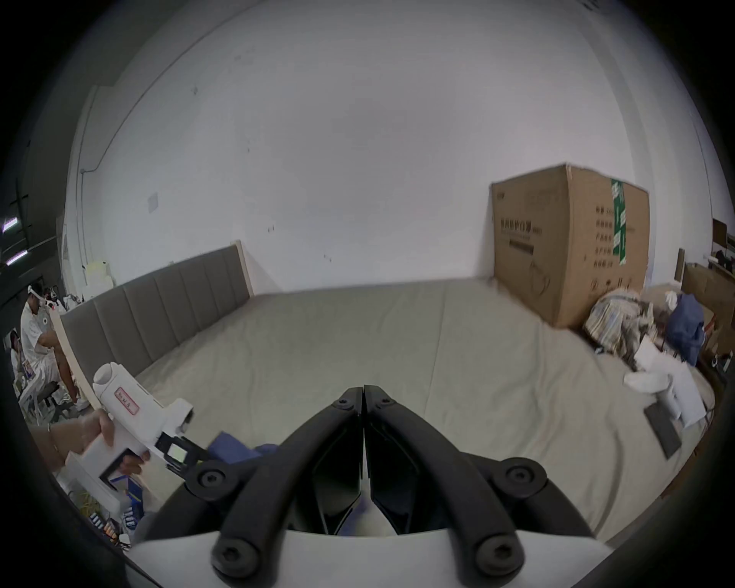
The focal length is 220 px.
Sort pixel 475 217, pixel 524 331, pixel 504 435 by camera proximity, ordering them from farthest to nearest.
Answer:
1. pixel 475 217
2. pixel 524 331
3. pixel 504 435

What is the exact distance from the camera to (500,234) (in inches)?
35.87

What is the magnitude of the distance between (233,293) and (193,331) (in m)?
0.370

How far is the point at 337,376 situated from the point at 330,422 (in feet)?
1.509

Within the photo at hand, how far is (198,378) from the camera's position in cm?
51.2

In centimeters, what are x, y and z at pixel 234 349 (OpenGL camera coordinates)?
(-47.6, -19.4, -66.7)

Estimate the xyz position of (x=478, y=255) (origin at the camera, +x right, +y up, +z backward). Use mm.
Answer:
(592, 208, -1057)

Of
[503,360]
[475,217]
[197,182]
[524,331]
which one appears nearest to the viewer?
[503,360]

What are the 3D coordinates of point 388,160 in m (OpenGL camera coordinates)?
(0.104, 0.676, -0.961)

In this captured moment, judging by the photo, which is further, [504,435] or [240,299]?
[240,299]

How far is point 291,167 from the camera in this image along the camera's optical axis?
3.416ft

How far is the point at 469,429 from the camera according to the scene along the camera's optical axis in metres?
0.307

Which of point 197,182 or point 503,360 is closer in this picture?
point 503,360

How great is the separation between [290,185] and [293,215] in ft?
0.578

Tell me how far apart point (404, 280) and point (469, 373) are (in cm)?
77.4

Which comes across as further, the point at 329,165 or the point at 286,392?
the point at 329,165

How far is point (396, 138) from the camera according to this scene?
0.910 m

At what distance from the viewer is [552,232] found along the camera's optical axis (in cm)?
50.0

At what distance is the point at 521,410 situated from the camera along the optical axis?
1.003ft

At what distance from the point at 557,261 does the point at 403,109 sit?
993mm

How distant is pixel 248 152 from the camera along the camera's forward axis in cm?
103.2

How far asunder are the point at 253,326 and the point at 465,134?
4.461 feet

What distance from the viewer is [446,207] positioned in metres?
1.002
